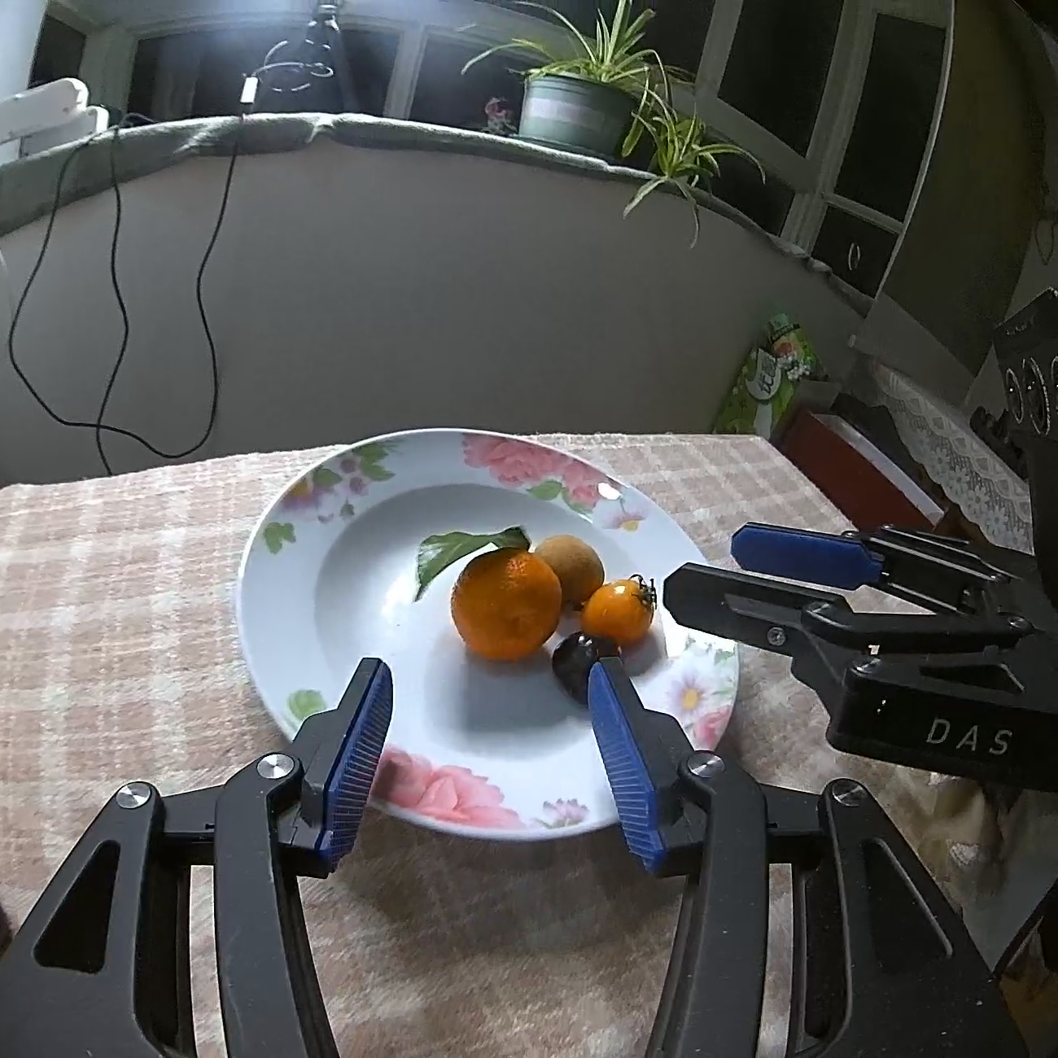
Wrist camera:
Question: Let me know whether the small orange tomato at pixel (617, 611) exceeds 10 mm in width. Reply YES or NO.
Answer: YES

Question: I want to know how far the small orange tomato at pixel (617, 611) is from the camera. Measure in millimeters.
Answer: 172 mm

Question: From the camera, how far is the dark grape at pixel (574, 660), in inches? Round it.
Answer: 6 in

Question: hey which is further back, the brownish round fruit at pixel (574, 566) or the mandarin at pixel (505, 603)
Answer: the brownish round fruit

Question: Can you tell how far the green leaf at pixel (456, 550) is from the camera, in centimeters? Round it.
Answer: 16 cm

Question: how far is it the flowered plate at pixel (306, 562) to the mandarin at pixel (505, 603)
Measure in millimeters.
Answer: 70 mm

